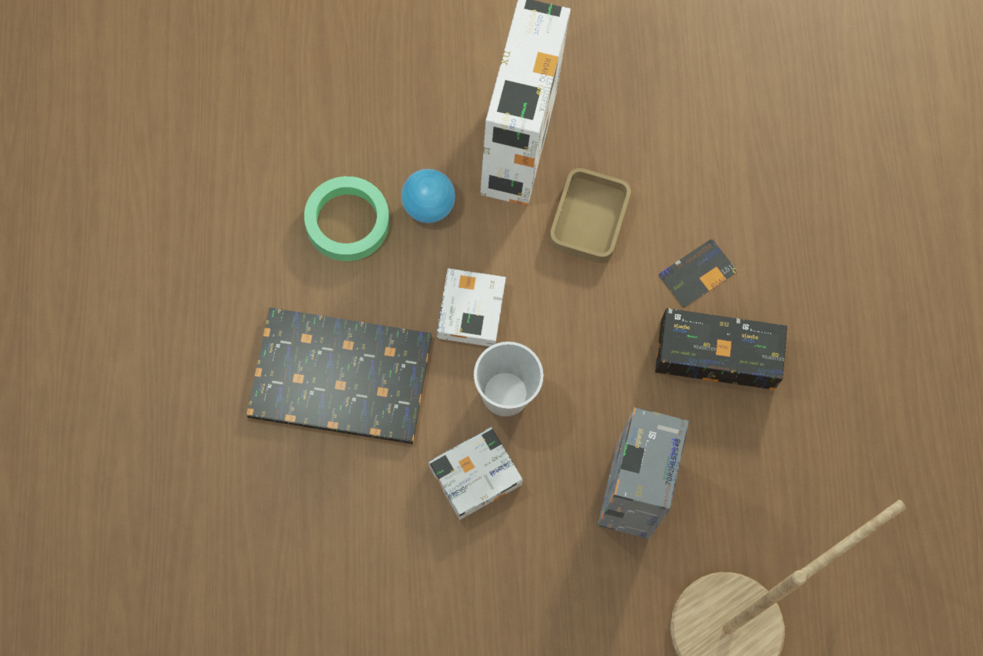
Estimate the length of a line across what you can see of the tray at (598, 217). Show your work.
Physical size ≈ 8.1 cm
Endpoints: (559, 206), (620, 224)
Apparent size = √((620 − 559)² + (224 − 206)²) = 64 px
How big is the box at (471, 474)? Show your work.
Physical size ≈ 8.7 cm
Endpoints: (443, 491), (507, 454)
Apparent size = √((507 − 443)² + (491 − 454)²) = 74 px
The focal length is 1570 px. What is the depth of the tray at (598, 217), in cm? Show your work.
Distance from the camera = focal length × physical size ÷ apparent size = 1570 × 8.1 ÷ 64 = 198.7 cm
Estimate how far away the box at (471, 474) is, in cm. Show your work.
Distance from the camera = focal length × physical size ÷ apparent size = 1570 × 8.7 ÷ 74 = 184.6 cm
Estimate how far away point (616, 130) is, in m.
2.023
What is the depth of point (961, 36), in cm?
208.5
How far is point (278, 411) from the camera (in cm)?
187.7
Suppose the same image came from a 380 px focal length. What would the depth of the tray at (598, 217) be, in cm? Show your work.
Distance from the camera = focal length × physical size ÷ apparent size = 380 × 8.1 ÷ 64 = 48.1 cm
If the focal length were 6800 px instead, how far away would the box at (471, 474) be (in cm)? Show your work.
Distance from the camera = focal length × physical size ÷ apparent size = 6800 × 8.7 ÷ 74 = 799.5 cm
